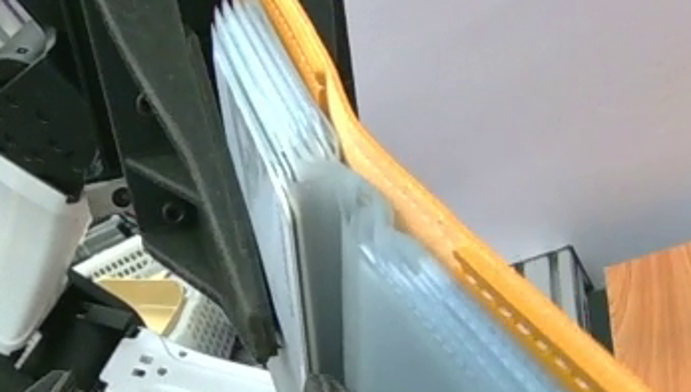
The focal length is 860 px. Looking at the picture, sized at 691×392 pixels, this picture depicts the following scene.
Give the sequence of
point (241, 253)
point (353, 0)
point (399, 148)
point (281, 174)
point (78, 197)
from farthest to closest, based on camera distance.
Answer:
1. point (399, 148)
2. point (353, 0)
3. point (78, 197)
4. point (241, 253)
5. point (281, 174)

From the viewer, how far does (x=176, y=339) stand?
67.5 cm

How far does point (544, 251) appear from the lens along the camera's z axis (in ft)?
2.514

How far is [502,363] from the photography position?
0.098 meters

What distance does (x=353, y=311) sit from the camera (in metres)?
0.124

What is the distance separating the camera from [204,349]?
69.0cm

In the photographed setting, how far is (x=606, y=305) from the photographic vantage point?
70.2 centimetres

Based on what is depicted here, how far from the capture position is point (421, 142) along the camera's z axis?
2.353ft

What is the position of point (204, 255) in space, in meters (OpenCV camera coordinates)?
(-0.035, 0.015, 0.204)

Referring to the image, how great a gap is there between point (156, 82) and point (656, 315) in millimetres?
552

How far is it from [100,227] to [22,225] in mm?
255

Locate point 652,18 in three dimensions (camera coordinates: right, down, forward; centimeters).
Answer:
(20.6, -11.9, 63.7)

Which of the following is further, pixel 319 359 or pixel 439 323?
pixel 319 359

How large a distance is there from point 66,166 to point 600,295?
0.492 m

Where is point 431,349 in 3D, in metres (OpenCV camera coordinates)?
(0.010, 0.019, 0.107)

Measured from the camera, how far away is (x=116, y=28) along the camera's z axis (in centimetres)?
18.5

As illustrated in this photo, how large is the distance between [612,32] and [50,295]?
0.430 meters

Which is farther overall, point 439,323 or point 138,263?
point 138,263

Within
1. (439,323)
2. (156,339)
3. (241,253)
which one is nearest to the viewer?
(439,323)

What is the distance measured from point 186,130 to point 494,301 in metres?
0.096

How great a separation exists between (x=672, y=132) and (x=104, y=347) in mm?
448

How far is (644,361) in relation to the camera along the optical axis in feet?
2.052

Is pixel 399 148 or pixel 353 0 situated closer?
pixel 353 0
